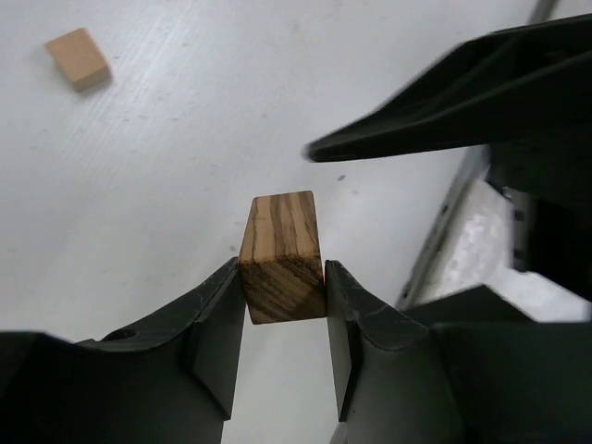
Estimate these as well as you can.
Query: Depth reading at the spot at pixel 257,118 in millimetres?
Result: 341
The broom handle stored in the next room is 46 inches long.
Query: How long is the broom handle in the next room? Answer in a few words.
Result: 46 inches
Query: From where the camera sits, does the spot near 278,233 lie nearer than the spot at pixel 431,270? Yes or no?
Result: yes
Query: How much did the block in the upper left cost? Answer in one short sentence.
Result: I can't tell what it cost from the photo.
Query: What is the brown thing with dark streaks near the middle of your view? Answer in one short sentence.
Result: It is a wooden block with a dark streaked grain.
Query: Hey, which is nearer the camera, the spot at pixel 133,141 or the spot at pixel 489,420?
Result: spot at pixel 489,420
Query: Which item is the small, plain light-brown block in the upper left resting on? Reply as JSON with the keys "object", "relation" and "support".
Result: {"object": "light-brown block", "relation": "on", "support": "white surface"}
